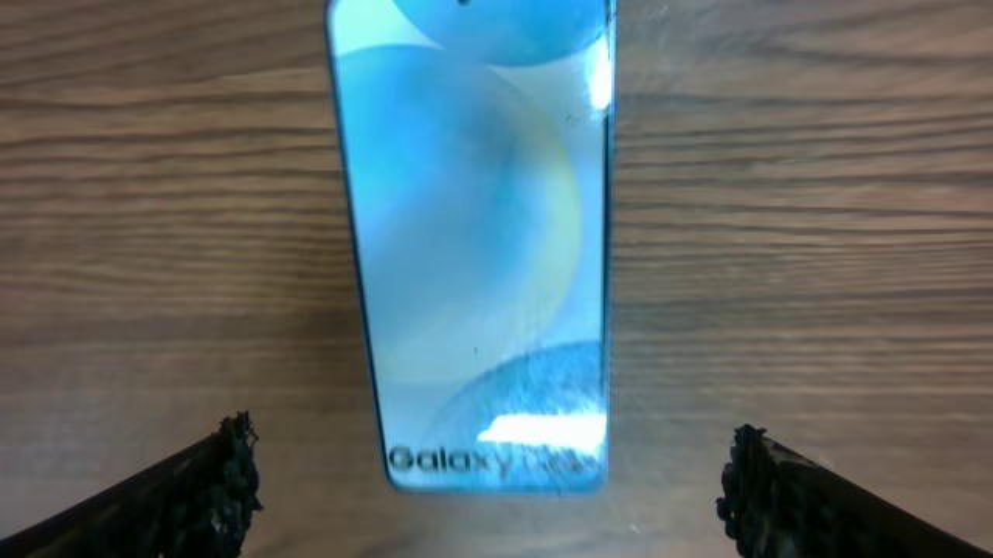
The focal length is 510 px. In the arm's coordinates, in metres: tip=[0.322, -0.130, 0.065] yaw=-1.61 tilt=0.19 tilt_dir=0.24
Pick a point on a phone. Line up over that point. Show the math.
Phone: pixel (474, 78)
Where the gripper would land: (506, 338)
Error right in the picture ~ -0.010 m
Error up in the picture ~ 0.074 m
Picture right, in the arm's axes = (cos(yaw), sin(yaw)) = (cos(-1.61), sin(-1.61)) = (-0.039, -0.999)
Picture up, in the arm's axes = (-sin(yaw), cos(yaw)) = (0.999, -0.039)
Move = error right * picture right + error up * picture up = -0.010 * (-0.039, -0.999) + 0.074 * (0.999, -0.039) = (0.074, 0.007) m
New position = tip + move = (0.322, -0.130) + (0.074, 0.007) = (0.396, -0.123) m
Distance to move = sqrt(0.074**2 + 0.007**2) = 0.074 m
Already lined up (within 0.02 m)? 0.074 >= 0.02, so no
